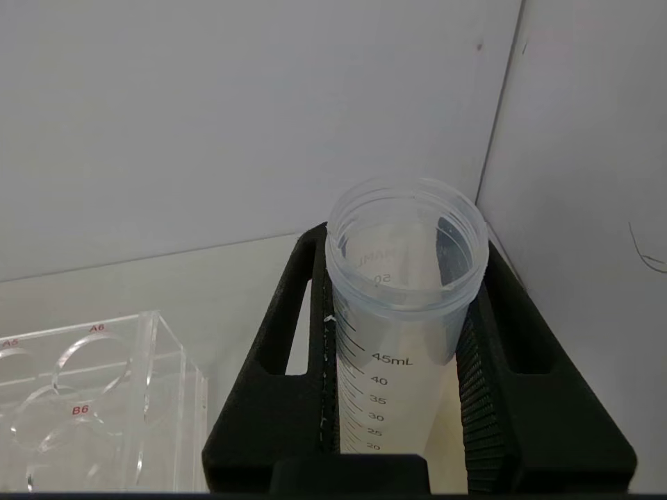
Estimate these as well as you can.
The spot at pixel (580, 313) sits 22 cm from the camera.
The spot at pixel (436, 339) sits 10 cm from the camera.
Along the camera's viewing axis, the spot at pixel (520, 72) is 24 cm out.
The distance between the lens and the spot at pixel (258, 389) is 8 cm.
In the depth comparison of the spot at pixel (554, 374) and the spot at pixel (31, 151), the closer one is the spot at pixel (554, 374).
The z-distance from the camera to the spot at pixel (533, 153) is 24 cm.
